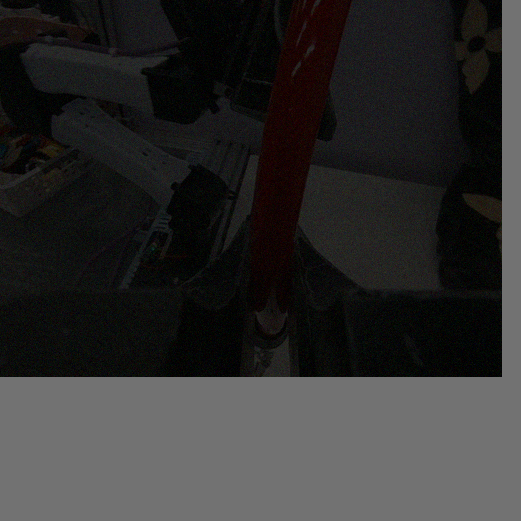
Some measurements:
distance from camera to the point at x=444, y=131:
71.0 centimeters
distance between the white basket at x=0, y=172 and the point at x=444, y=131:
87.1 centimeters
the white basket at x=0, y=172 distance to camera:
62.1 centimeters
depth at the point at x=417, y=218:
68.5 centimeters
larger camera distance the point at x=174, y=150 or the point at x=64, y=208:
The point at x=174, y=150
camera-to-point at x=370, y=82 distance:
67.6 centimeters
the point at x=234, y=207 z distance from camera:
67.5 centimeters
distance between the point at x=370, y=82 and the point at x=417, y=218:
29.6 centimeters
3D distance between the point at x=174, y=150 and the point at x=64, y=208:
25.6 centimeters
